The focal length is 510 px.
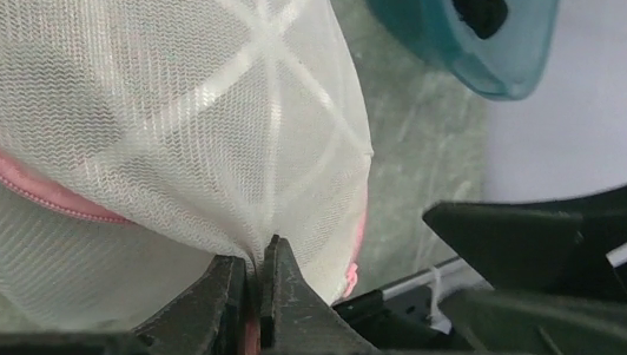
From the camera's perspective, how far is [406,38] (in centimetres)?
47.7

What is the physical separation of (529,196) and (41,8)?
2.109 ft

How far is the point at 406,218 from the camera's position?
1.682 ft

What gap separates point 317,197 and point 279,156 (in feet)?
0.083

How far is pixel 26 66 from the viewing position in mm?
94

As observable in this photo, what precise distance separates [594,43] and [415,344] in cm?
40.3

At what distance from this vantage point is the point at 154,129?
0.104 meters

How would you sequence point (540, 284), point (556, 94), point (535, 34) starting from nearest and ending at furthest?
point (540, 284) → point (535, 34) → point (556, 94)

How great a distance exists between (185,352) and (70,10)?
69mm

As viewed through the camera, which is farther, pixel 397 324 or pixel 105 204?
pixel 397 324

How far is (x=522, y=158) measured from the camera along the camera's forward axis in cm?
64.9

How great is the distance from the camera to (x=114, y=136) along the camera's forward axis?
0.330ft

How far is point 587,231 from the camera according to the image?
23.5cm

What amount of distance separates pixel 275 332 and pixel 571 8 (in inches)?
25.24

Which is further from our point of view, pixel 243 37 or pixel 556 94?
pixel 556 94

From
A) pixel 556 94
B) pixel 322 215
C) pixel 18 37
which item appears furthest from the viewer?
pixel 556 94

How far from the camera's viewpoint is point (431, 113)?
52.9 cm

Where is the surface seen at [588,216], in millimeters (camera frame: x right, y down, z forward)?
(121, 17, 231)

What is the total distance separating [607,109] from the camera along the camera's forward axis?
0.583 m

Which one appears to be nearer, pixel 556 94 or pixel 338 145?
pixel 338 145

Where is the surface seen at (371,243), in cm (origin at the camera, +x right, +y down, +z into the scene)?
(5.3, 6.1, 47.2)

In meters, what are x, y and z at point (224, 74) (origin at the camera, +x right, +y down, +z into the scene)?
(-0.021, -0.024, 0.117)

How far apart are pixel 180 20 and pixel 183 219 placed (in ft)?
0.145
